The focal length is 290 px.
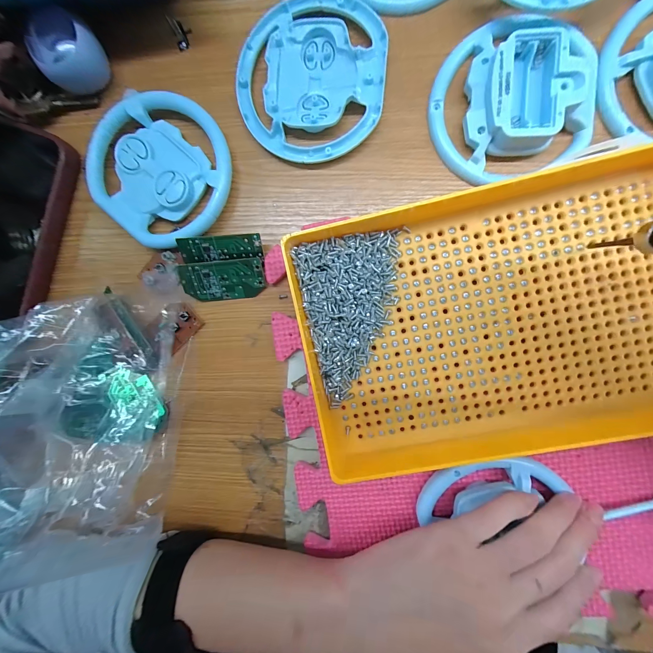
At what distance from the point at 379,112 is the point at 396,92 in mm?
25

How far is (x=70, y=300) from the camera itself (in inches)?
8.16

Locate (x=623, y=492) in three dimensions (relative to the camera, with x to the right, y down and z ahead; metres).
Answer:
(0.194, 0.109, 0.190)

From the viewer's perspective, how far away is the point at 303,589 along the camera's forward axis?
16.9 centimetres

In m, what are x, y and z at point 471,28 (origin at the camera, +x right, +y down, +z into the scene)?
(0.095, -0.194, 0.190)

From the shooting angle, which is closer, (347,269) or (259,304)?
(347,269)

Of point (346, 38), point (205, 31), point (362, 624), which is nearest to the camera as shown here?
point (362, 624)

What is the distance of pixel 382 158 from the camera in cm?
20.1

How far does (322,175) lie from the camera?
20.8 cm

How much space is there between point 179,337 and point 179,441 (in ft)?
0.263

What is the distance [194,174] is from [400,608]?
0.979 feet

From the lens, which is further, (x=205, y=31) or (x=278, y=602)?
(x=205, y=31)

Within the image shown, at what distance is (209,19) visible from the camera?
0.679 ft

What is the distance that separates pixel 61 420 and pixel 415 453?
0.256 m

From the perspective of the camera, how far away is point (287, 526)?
0.225 m

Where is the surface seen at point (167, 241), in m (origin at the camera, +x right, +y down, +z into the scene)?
(-0.116, -0.062, 0.211)

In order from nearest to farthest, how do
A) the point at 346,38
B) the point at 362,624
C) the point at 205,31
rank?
the point at 362,624 < the point at 346,38 < the point at 205,31

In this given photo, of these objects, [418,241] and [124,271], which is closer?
[418,241]

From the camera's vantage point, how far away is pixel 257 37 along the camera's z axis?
202mm

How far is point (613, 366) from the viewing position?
0.582 feet

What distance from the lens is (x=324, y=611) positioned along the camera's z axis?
0.536 ft

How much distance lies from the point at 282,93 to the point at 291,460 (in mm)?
260

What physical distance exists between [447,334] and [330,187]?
13.0cm
